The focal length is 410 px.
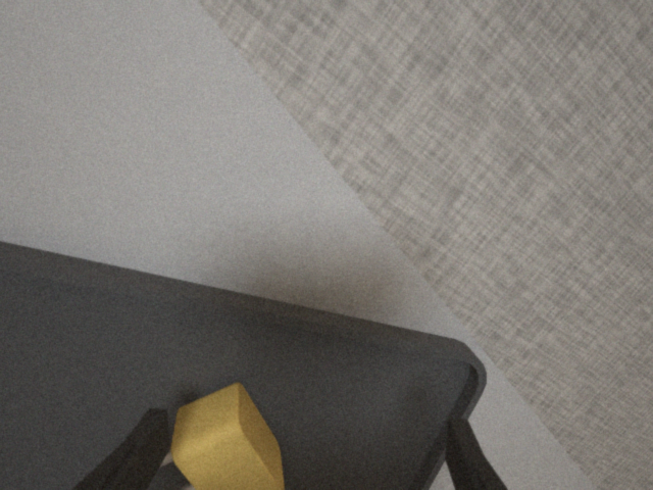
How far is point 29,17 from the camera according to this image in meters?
0.105

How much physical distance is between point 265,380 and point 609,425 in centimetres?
19.0

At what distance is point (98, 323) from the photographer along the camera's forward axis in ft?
0.446

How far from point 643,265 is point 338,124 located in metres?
0.153

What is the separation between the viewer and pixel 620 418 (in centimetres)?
21.7

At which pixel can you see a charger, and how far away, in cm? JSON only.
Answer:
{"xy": [225, 444], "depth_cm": 13.4}

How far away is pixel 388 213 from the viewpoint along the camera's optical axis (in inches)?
5.76

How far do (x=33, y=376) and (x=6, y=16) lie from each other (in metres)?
0.110

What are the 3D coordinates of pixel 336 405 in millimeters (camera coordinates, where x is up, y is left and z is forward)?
(-67, -4, 170)

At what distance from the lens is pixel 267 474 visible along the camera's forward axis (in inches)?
5.63

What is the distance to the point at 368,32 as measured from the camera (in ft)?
0.404

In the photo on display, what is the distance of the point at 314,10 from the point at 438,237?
8.7cm

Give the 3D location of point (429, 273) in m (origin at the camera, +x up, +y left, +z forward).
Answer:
(-0.011, -0.040, 0.159)

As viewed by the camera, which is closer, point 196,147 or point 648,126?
point 196,147

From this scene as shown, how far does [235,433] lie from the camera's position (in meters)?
0.134

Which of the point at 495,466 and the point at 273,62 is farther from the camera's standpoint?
the point at 495,466

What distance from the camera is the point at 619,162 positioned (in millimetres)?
158

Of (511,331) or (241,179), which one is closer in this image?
(241,179)

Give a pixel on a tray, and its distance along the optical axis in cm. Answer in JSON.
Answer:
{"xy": [186, 355], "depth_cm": 14.7}
